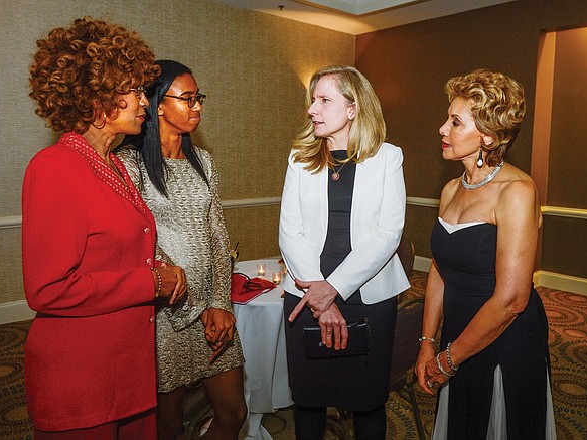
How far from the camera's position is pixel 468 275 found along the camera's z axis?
5.82 feet

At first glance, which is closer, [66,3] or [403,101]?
[66,3]

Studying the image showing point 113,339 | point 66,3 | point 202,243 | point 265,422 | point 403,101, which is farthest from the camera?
point 403,101

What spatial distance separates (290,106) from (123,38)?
5.11 metres

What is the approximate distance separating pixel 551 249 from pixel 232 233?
3.70 metres

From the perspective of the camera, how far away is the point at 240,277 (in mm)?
2855

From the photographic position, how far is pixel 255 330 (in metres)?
2.69

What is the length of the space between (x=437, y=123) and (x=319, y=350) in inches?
195

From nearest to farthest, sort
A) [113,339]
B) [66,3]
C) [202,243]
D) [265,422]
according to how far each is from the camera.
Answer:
1. [113,339]
2. [202,243]
3. [265,422]
4. [66,3]

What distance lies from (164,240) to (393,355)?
115 centimetres

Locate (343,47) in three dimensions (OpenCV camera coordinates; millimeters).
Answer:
(702, -2400, 7122)

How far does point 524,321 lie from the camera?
1.72 m

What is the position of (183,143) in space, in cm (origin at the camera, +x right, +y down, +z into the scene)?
(-46, -32, 213)

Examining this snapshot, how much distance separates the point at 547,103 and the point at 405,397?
408cm

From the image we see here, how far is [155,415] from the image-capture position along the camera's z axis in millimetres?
1751

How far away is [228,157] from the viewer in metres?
5.95

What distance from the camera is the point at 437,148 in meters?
6.41

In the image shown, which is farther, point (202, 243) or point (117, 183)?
point (202, 243)

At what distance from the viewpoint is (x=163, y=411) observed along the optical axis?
2062 millimetres

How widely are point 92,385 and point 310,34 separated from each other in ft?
19.5

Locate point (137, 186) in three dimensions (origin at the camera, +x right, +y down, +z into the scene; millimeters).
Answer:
(-570, -121, 1866)

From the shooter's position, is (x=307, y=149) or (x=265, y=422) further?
(x=265, y=422)

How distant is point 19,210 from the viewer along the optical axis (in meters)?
4.61
